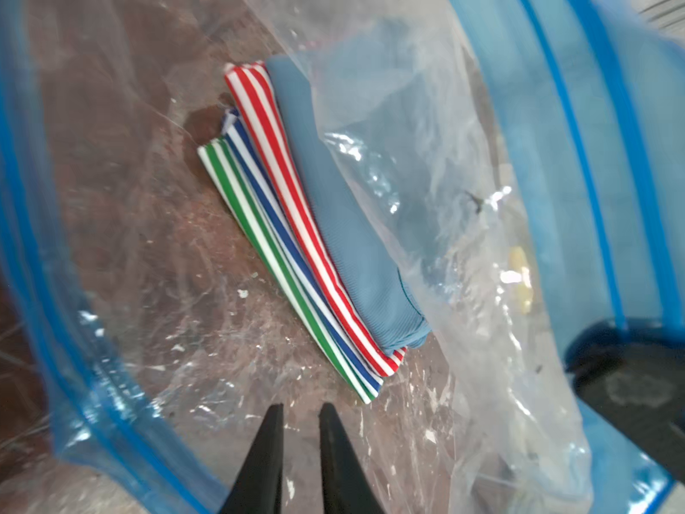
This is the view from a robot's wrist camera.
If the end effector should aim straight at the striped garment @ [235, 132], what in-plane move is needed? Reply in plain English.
Correction is 1.4 inches left and 2.9 inches up.
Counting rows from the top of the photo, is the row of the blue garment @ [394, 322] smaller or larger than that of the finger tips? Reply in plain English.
The row number is smaller for the blue garment @ [394, 322].
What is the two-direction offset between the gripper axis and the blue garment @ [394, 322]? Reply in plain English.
The gripper should go 2.5 inches right and 1.6 inches down.
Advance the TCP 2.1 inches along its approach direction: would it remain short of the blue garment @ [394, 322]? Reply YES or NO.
YES.
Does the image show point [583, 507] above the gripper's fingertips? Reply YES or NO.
NO.
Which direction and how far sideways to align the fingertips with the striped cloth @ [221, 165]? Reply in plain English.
Probably 1.7 inches left.
